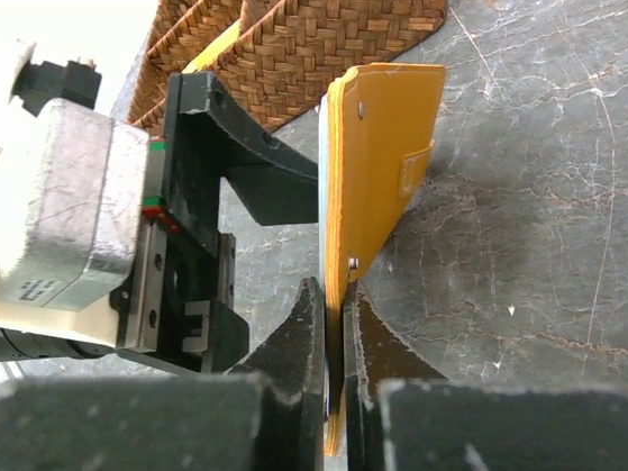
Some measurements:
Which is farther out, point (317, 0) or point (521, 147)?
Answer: point (317, 0)
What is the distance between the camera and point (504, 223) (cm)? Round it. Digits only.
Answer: 22
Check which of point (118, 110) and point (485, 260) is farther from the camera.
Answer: point (118, 110)
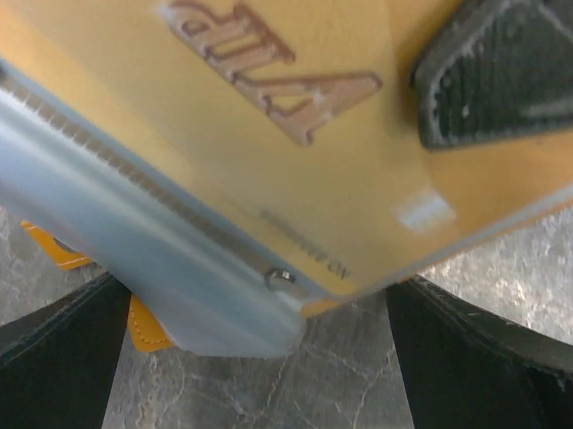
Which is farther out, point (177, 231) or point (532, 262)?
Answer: point (532, 262)
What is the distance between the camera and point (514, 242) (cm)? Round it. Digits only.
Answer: 15
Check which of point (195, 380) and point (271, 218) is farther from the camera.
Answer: point (195, 380)
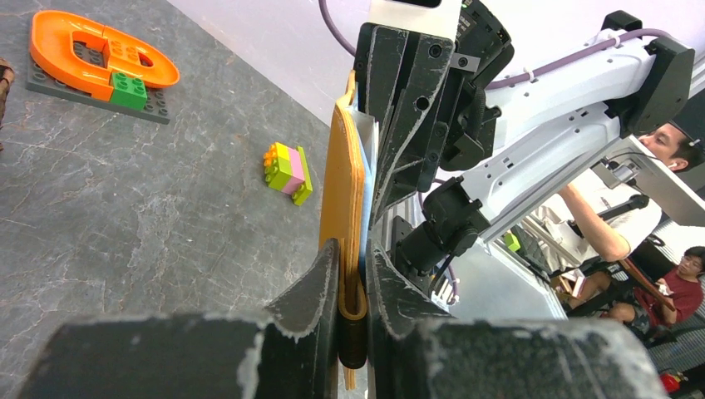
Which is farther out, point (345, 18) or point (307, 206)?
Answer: point (345, 18)
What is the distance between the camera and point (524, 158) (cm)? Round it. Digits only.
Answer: 46
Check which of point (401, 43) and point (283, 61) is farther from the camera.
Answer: point (283, 61)
